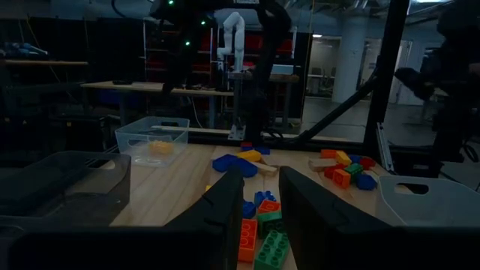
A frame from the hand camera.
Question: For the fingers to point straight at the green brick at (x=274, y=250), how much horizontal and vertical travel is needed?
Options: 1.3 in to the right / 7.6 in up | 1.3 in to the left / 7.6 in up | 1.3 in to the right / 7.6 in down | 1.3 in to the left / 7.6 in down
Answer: 1.3 in to the right / 7.6 in down

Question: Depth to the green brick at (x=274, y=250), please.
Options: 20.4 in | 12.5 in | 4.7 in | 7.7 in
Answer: 12.5 in

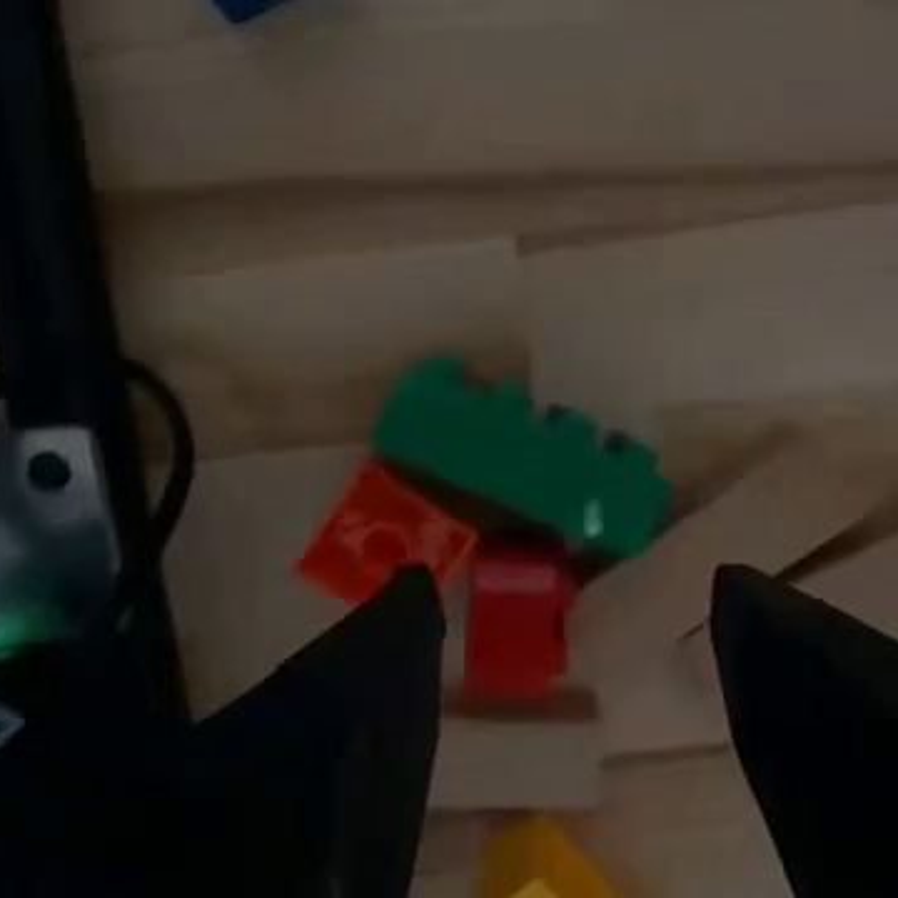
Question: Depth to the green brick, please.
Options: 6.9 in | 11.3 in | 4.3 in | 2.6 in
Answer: 6.9 in

